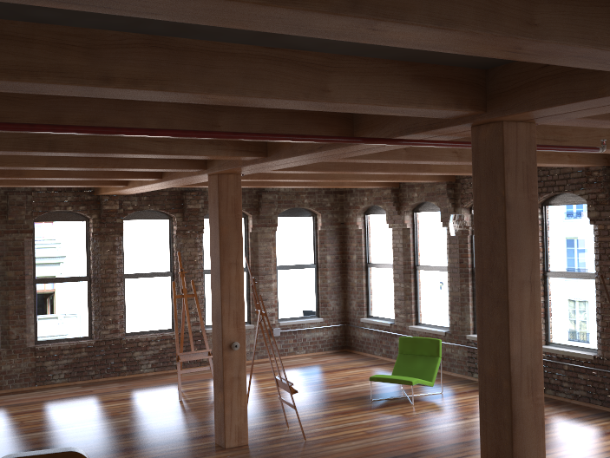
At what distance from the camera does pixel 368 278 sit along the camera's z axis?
14.8m

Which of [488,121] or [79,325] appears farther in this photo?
[79,325]

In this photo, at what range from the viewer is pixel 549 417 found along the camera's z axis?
379 inches

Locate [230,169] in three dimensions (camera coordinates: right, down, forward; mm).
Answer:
(-784, -625, 8055)

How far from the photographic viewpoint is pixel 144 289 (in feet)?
43.7

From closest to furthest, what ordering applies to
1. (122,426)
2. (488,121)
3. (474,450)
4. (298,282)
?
(488,121) → (474,450) → (122,426) → (298,282)

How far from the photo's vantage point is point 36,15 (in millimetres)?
3271

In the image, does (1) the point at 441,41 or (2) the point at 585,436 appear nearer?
(1) the point at 441,41

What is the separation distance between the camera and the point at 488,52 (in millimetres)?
3054

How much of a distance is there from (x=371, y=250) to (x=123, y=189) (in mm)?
5317

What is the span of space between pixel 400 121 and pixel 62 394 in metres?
8.36

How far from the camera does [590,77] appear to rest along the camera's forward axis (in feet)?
13.3

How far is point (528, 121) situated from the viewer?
4.85 m

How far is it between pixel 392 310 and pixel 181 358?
14.6ft

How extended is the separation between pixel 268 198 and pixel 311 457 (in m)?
6.67

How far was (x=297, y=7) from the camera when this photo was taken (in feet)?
7.77

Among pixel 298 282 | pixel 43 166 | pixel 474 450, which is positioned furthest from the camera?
pixel 298 282

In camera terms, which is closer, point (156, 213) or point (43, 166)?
point (43, 166)

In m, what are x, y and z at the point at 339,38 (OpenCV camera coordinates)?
(0.12, -0.68, 2.76)

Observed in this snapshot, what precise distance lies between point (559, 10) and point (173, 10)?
1510 millimetres

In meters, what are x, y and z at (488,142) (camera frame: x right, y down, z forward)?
(1.17, -0.55, 4.90)

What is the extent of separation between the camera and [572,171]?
404 inches

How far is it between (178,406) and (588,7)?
890cm
